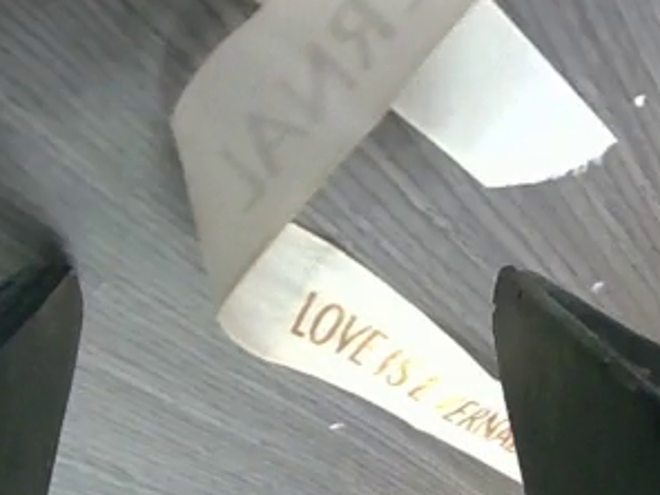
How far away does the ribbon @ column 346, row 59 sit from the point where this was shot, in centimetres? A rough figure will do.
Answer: 12 centimetres
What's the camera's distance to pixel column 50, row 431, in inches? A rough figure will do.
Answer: 5 inches
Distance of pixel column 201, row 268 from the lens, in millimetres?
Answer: 162 millimetres
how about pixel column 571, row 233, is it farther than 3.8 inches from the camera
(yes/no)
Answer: yes
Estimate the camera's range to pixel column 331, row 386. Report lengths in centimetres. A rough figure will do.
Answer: 20 centimetres
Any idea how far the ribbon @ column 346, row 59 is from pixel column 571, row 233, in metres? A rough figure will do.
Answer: 0.10 metres
